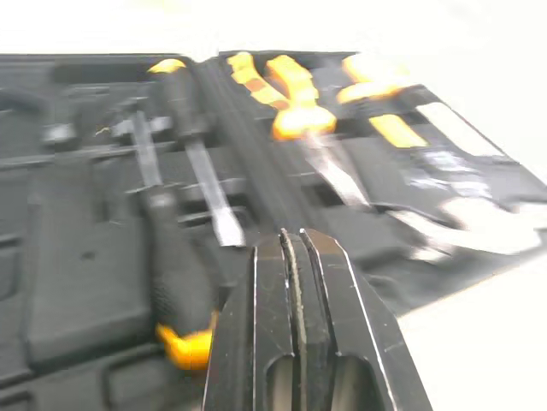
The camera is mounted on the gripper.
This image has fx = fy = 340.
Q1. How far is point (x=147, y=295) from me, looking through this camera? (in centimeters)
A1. 13.2 cm

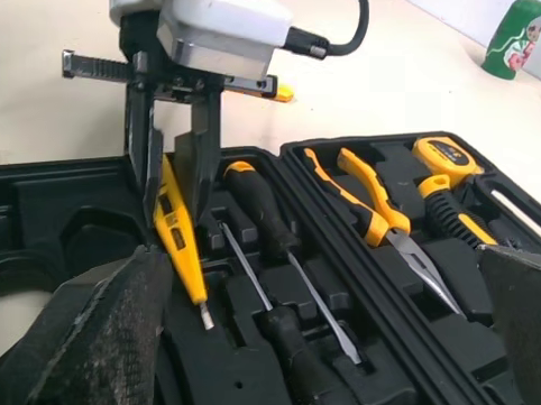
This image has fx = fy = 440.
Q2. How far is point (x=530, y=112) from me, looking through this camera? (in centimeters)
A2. 57.5 cm

